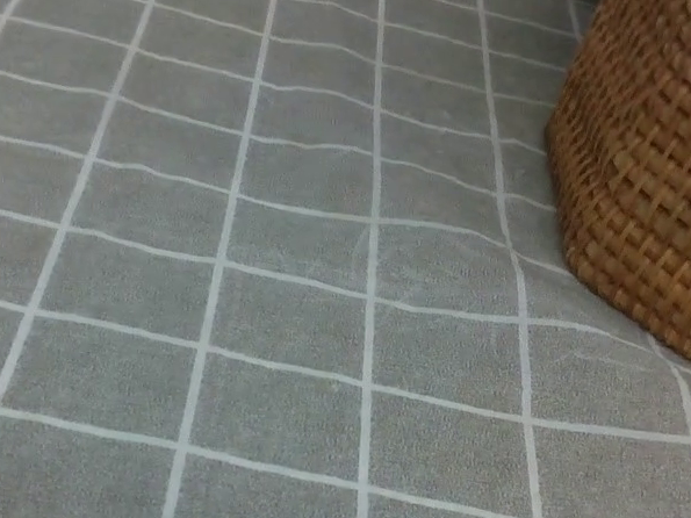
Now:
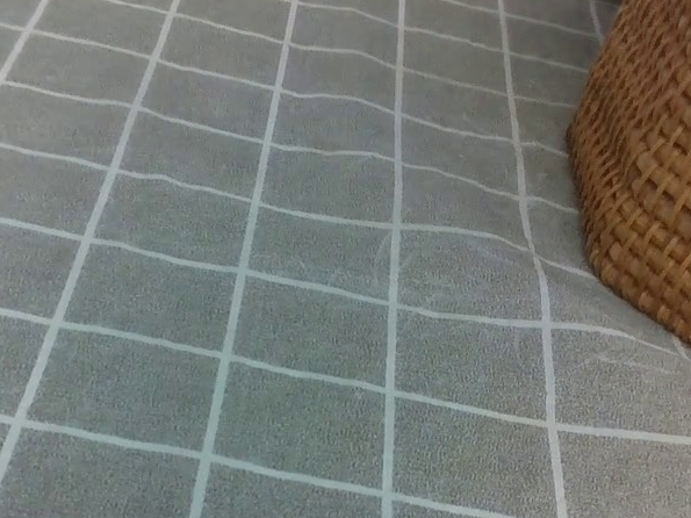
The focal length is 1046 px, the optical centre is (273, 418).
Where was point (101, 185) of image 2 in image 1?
[78, 173]
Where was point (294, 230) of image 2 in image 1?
[272, 222]
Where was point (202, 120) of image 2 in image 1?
[181, 110]
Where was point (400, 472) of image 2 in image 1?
[376, 465]
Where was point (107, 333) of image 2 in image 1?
[83, 322]
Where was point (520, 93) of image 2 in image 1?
[499, 90]
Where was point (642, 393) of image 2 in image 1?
[617, 389]
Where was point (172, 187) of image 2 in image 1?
[150, 177]
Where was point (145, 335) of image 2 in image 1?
[122, 324]
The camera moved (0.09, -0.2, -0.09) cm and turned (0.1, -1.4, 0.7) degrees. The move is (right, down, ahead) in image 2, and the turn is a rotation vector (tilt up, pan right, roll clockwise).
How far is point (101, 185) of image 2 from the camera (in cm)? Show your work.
Same point in image 1: (78, 173)
Lens distortion: small
Without the rotation = (78, 173) rotated by (-0.1, 1.4, -0.7) degrees = (101, 178)
Parallax in y = 178 - 185 = -7 px, too small to triangulate
Estimated depth ~ 37.0 cm
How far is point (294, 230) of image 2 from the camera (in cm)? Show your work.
Same point in image 1: (272, 222)
Lens distortion: small
Without the rotation = (272, 222) rotated by (-0.1, 1.4, -0.7) degrees = (295, 224)
Parallax in y = 224 - 230 = -6 px, too small to triangulate
Estimated depth ~ 37.0 cm
